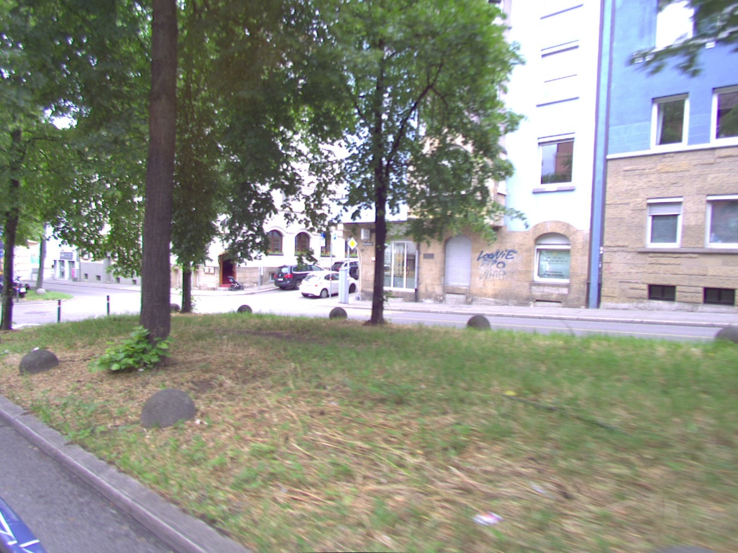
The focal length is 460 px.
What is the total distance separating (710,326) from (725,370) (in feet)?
30.5

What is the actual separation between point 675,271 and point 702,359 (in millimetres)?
11641

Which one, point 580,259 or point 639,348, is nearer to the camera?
point 639,348

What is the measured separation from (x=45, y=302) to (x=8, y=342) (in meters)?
16.8

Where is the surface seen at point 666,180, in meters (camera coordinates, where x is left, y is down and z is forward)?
(-9.66, -3.02, 15.24)

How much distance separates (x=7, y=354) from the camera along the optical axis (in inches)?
316

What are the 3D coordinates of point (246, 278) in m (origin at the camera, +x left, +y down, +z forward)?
(8.79, 0.11, 32.72)

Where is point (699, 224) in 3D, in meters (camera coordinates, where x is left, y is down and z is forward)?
(-10.37, -1.59, 14.72)

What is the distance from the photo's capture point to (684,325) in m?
12.8

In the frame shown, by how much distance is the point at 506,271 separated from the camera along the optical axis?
18.7m

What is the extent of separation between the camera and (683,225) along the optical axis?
15.1 m

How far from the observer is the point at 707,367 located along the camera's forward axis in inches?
193

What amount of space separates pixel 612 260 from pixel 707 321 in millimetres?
3928

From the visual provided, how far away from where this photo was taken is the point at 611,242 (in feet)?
53.3

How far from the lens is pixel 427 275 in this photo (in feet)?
69.2

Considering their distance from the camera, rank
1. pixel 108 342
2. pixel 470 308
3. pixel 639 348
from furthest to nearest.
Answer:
1. pixel 470 308
2. pixel 108 342
3. pixel 639 348

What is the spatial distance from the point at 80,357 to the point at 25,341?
2741mm

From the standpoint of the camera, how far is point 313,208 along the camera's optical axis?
10109mm

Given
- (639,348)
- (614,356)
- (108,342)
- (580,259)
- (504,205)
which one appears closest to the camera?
(614,356)

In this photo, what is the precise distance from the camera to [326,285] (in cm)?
2683

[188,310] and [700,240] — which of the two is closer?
[700,240]

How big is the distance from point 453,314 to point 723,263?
8.44 m

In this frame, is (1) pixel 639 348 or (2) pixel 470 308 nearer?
(1) pixel 639 348
